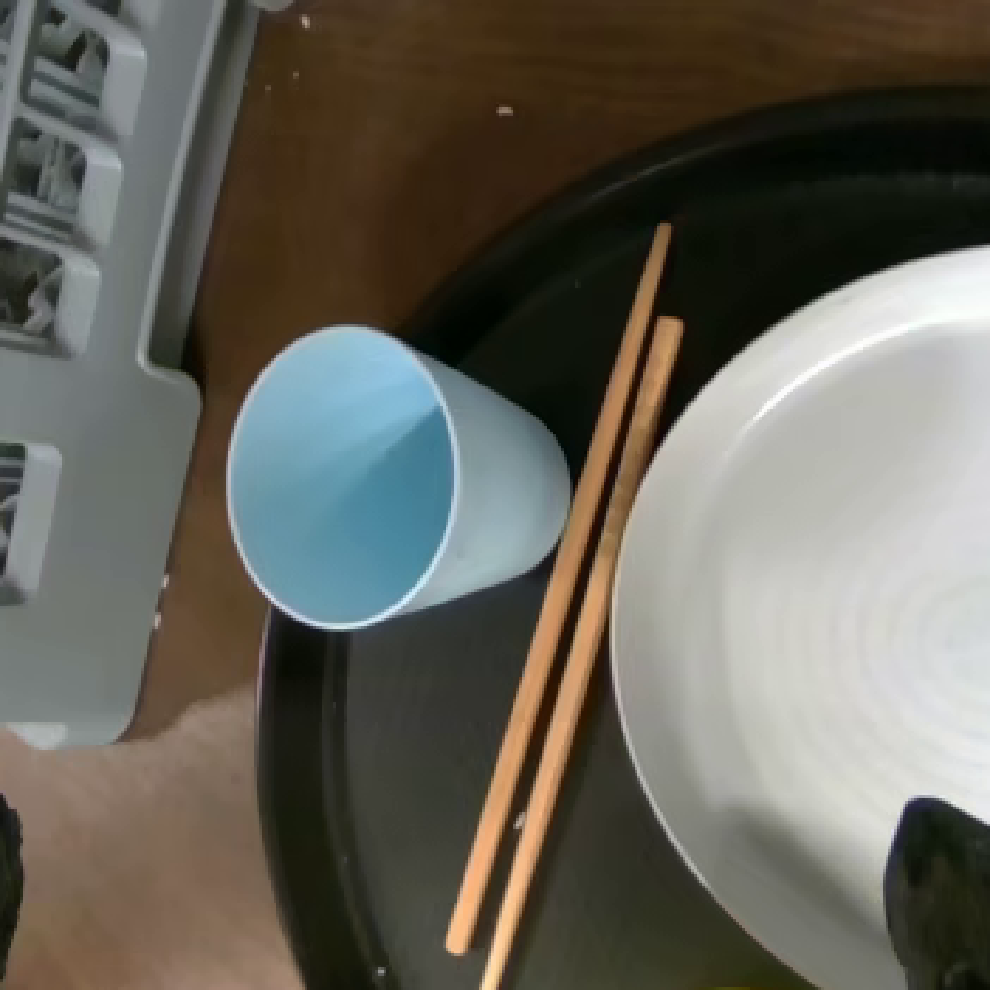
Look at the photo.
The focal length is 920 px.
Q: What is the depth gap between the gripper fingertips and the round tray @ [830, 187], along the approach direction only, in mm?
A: ~193 millimeters.
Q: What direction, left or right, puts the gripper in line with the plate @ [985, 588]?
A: Right.
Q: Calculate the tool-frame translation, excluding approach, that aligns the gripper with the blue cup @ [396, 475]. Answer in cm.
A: 1.8 centimeters to the left, 4.3 centimeters down.
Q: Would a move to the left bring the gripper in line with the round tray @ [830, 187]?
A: No.
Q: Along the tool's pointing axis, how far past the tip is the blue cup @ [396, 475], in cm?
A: ~20.2 centimeters.
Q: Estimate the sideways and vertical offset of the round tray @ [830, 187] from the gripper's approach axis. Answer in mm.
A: 104 millimeters to the right, 47 millimeters up.
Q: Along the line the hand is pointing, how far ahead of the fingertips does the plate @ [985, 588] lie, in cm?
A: ~12.6 centimeters.
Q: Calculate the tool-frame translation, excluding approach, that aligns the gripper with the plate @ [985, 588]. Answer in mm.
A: 133 millimeters to the right, 41 millimeters down.
